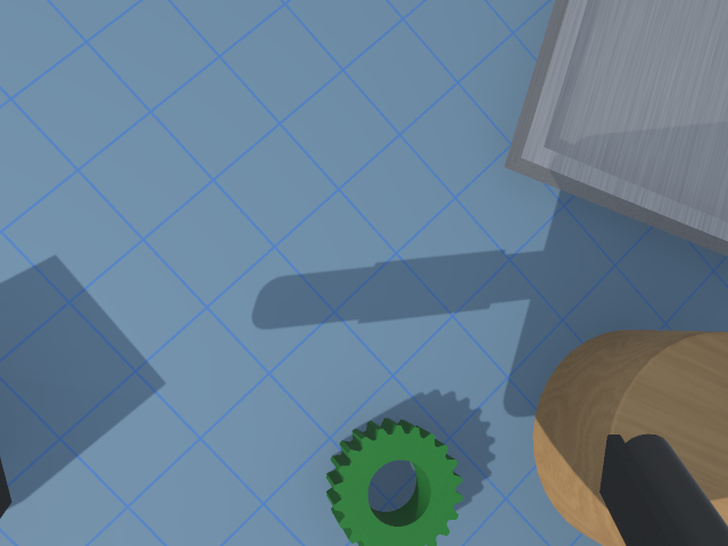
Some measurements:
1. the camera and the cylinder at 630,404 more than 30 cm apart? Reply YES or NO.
NO.
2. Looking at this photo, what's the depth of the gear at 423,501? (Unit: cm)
15.7
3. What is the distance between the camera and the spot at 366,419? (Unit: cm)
16.5
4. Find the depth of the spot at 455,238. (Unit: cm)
17.2
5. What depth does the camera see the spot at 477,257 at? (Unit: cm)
17.3
